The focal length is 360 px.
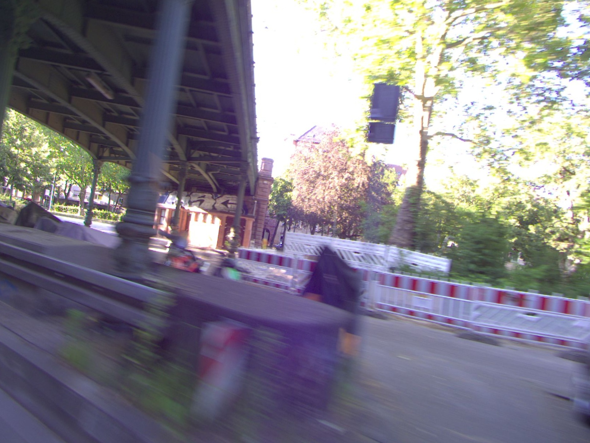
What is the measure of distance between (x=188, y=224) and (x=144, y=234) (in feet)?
88.5

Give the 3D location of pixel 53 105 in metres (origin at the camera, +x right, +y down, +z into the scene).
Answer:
(-11.21, -5.18, 16.89)

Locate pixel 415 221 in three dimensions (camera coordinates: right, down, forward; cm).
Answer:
(474, 2, 1445)

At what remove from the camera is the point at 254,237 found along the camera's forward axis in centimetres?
2995

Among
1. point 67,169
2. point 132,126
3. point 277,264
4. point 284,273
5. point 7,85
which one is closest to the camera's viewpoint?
point 7,85

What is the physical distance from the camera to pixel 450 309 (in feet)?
36.0

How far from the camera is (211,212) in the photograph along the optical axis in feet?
90.9

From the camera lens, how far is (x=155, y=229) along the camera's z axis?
3639 mm

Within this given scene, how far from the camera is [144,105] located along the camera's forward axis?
3676 mm

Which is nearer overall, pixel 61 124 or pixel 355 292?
pixel 355 292

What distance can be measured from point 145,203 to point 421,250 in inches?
490

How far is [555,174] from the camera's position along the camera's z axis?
1435 inches

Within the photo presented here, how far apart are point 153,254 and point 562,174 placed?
44.1 metres

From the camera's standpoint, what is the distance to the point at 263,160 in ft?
99.5

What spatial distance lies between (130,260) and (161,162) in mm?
992

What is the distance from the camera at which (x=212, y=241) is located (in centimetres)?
2751

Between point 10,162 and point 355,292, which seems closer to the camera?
point 355,292

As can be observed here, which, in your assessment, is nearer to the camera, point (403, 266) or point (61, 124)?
point (403, 266)

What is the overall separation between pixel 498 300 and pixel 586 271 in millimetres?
8551

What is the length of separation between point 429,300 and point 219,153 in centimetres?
1363

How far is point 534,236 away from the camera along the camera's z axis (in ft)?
121

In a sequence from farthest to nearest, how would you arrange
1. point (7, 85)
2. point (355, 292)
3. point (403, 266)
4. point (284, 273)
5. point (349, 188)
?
point (349, 188)
point (284, 273)
point (403, 266)
point (7, 85)
point (355, 292)

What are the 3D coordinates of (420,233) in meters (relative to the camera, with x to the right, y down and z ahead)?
(4.89, 0.46, 14.21)
